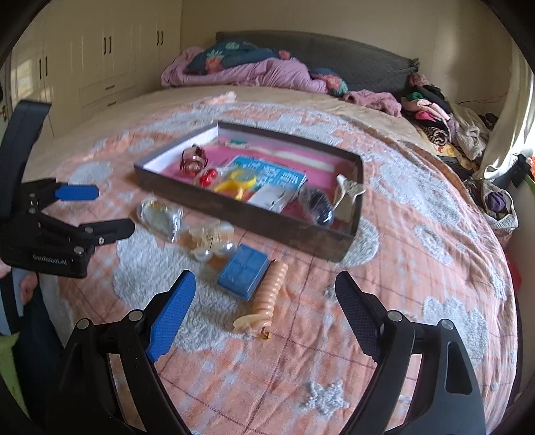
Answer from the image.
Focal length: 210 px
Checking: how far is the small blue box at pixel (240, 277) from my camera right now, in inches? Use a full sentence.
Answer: The distance between the lens and the small blue box at pixel (240, 277) is 6.4 in.
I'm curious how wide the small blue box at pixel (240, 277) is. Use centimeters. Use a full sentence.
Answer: The small blue box at pixel (240, 277) measures 3.2 cm across.
